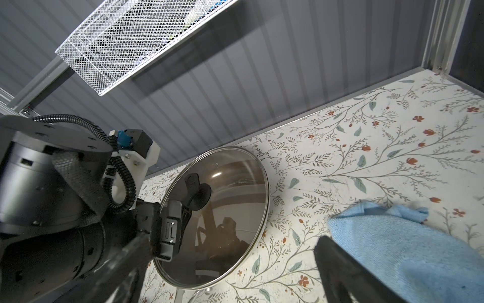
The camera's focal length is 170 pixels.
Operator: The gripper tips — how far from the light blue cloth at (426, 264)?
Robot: 262 mm.
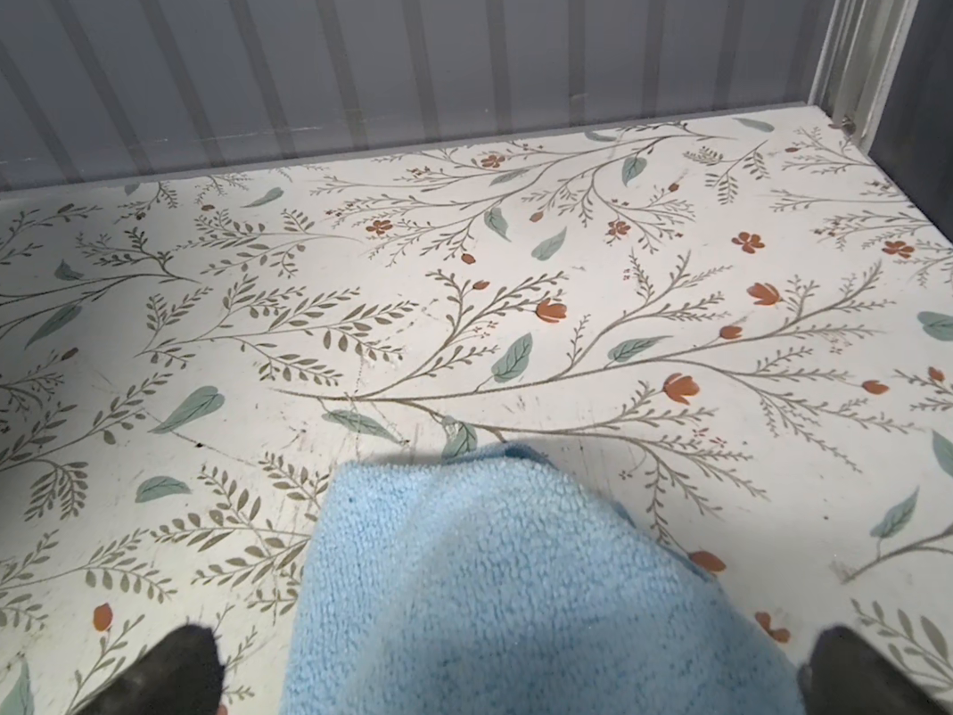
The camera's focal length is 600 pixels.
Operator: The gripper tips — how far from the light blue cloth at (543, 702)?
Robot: 44 mm.
